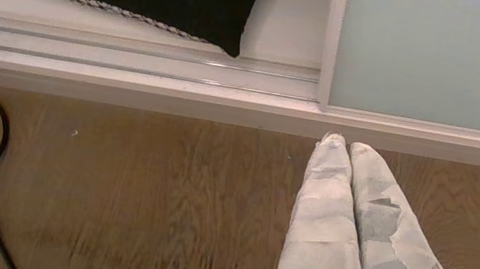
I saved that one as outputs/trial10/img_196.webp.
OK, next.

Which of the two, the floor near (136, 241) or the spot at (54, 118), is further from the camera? The spot at (54, 118) is more distant.
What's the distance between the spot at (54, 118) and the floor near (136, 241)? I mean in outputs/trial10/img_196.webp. Close to 29.6 cm.
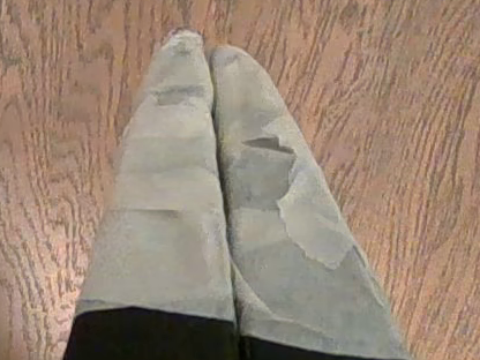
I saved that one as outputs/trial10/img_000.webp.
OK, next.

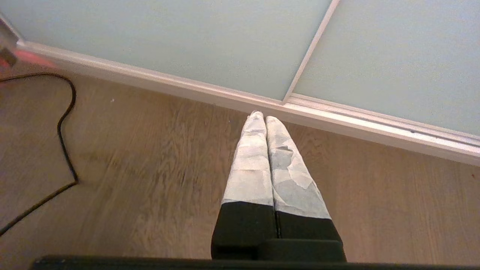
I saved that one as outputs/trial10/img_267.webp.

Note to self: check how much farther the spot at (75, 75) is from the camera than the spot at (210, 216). Approximately 13.2 cm.
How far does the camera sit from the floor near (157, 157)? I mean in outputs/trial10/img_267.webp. I'd say 73.9 cm.
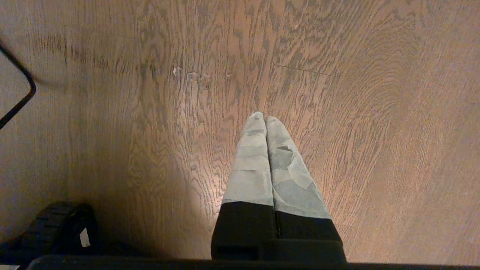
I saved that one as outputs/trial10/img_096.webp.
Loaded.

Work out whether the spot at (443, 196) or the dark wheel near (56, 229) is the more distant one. The spot at (443, 196).
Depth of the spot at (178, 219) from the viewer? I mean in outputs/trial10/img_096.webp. Approximately 57.2 cm.
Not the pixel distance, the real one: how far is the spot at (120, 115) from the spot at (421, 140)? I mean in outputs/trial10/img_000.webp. I get 21.4 cm.
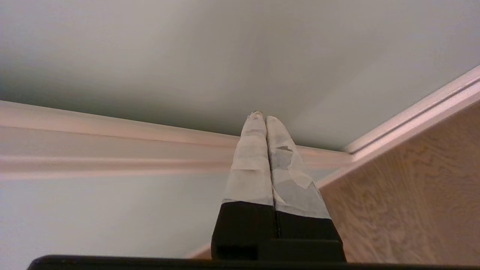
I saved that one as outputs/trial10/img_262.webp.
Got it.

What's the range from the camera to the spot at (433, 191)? About 58.5 cm.
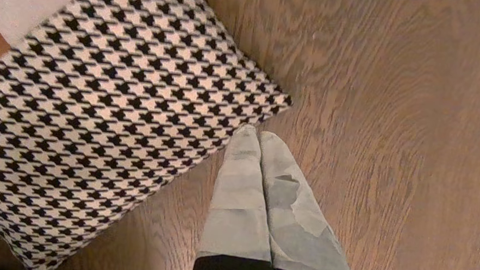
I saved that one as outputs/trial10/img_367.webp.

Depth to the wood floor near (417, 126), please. It's 54.8 cm away.
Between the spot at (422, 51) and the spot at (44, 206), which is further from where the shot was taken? That's the spot at (422, 51).
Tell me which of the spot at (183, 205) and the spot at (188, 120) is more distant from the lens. The spot at (183, 205) is more distant.
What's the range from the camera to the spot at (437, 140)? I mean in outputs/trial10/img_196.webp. Close to 76.0 cm.
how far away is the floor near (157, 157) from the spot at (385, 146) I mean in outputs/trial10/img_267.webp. Around 78.1 cm, point to point.
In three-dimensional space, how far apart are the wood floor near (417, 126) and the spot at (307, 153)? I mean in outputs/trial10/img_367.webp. Best guess: 17.3 cm.
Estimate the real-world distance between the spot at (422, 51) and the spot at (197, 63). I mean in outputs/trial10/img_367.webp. Around 33.9 cm.
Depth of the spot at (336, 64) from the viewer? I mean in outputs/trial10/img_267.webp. That's 60.2 cm.
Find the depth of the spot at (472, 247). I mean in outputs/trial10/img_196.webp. The camera is 71.1 cm from the spot at (472, 247).
